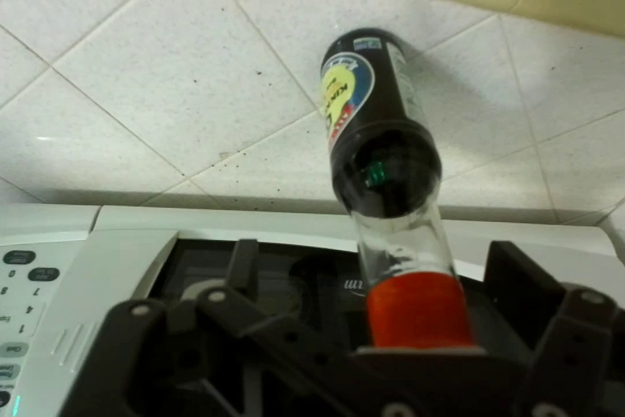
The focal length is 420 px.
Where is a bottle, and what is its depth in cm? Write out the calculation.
Pixel: (385, 161)
Edges: (339, 201), (440, 183)
Apparent size = sqrt((440 - 339)^2 + (201 - 183)^2) = 103 px
Real size: about 4.1 cm
Depth = focal length * real size / apparent size = 420 * 4.1 / 103 = 16.7 cm
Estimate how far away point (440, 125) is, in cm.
28.0
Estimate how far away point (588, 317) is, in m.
0.106
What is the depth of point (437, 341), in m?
0.120
